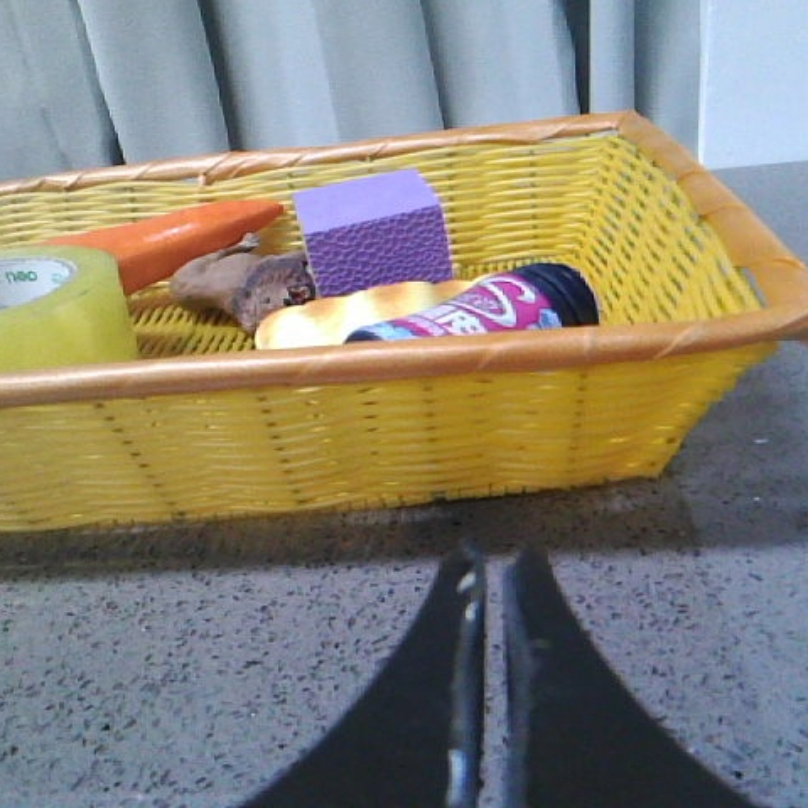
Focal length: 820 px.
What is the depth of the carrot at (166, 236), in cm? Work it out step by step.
Real span ≈ 2.9 cm
Opposite edges: (162, 215), (174, 271)
Span in pixels = √((174 - 162)² + (271 - 215)²) = 57 px
Distance = focal length × real span / span in pixels = 820 × 2.9 / 57 = 41.7 cm
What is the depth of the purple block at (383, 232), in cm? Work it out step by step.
Real span ≈ 5.9 cm
Opposite edges: (305, 247), (445, 221)
Span in pixels = √((445 - 305)² + (247 - 221)²) = 142 px
Distance = focal length × real span / span in pixels = 820 × 5.9 / 142 = 34.1 cm
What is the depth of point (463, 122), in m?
0.633
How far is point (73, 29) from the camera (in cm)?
56.7
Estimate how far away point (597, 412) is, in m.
0.212
